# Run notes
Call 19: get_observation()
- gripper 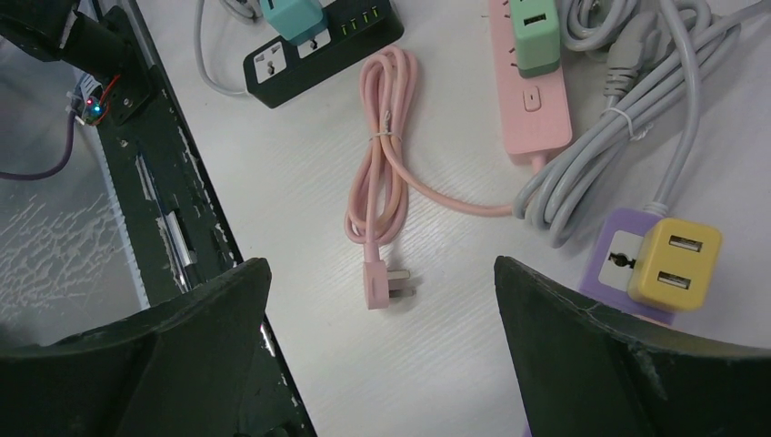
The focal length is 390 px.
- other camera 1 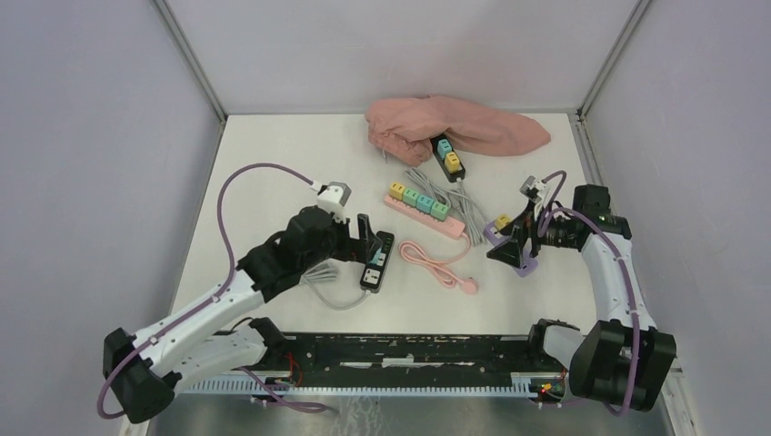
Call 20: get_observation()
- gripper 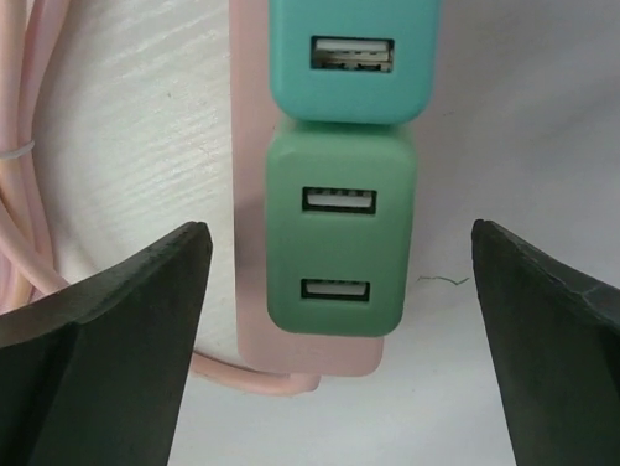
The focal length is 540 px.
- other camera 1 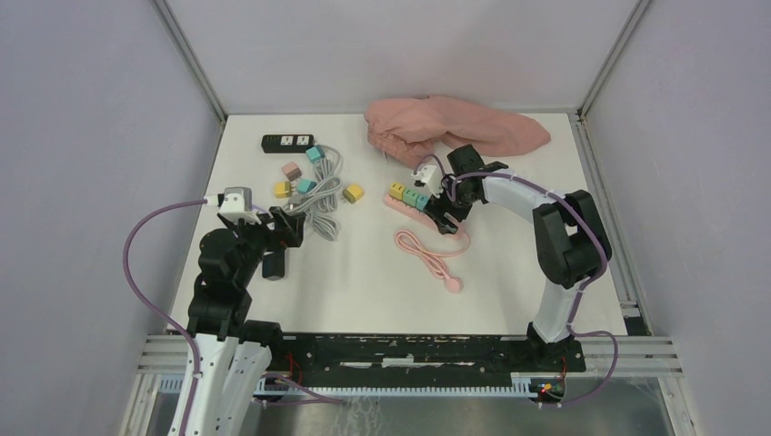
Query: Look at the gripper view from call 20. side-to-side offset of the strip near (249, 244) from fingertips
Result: Left by 0.025m
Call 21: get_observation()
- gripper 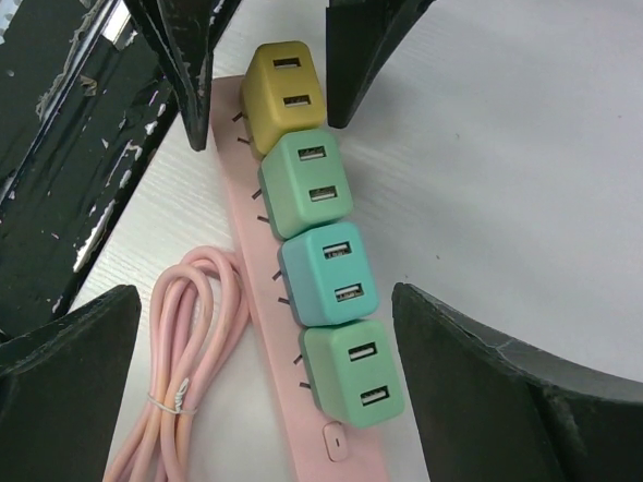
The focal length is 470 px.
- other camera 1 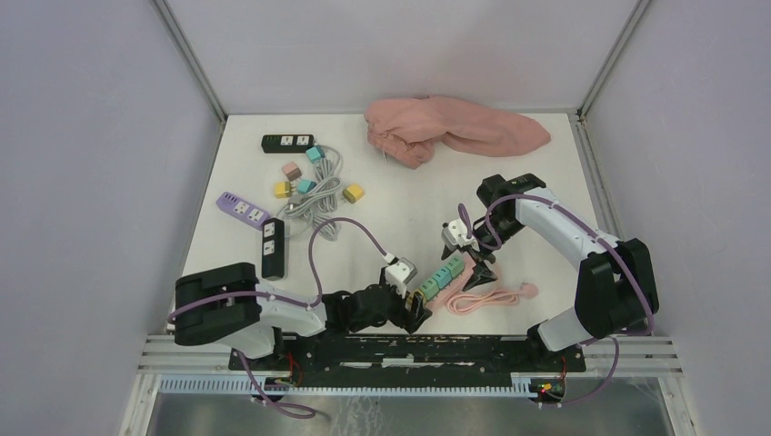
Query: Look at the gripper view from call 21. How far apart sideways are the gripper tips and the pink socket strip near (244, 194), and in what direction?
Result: Left by 0.010m
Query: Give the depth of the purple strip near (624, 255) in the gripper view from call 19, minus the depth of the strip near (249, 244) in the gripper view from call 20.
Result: 0.082m
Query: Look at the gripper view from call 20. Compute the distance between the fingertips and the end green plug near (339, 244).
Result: 0.057m
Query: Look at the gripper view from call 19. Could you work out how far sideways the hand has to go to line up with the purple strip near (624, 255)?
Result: Right by 0.143m
